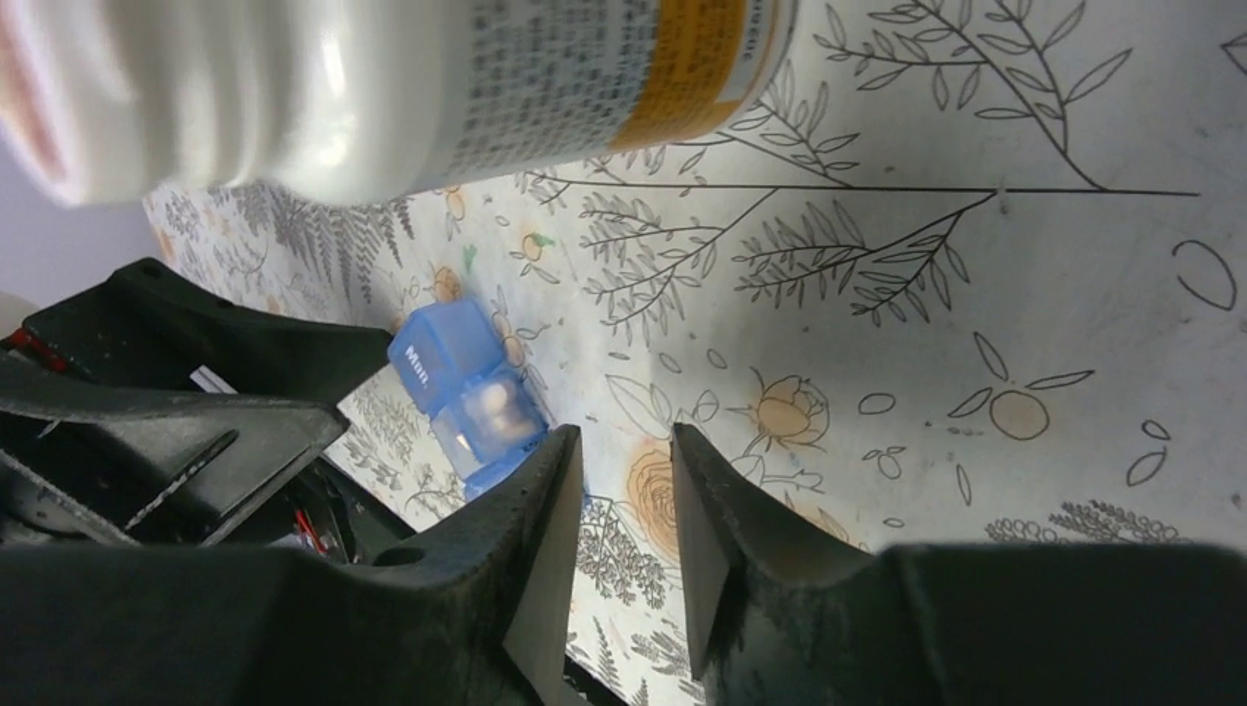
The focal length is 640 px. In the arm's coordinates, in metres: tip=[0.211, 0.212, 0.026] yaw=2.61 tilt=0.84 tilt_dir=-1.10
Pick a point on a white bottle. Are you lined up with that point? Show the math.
White bottle: pixel (365, 102)
Where the gripper would land if lowered straight down: (691, 400)
Gap right in the picture ≈ 0.018 m (measured parallel to the ground, though from here the point appears left of the landing spot)
Gap up in the picture ≈ 0.079 m
Picture right, in the arm's axes = (cos(yaw), sin(yaw)) = (cos(2.61), sin(2.61)) = (-0.862, 0.507)
Picture up, in the arm's axes = (-sin(yaw), cos(yaw)) = (-0.507, -0.862)
Move = gap right · picture right + gap up · picture up = 0.018 · (-0.862, 0.507) + 0.079 · (-0.507, -0.862) = (-0.056, -0.059) m
Target = tip + move = (0.211, 0.212) + (-0.056, -0.059) = (0.155, 0.153) m
Length of the move = √((-0.056)² + (-0.059)²) = 0.081 m
Lined up (within 0.02 m)? 0.081 ≥ 0.02, so no
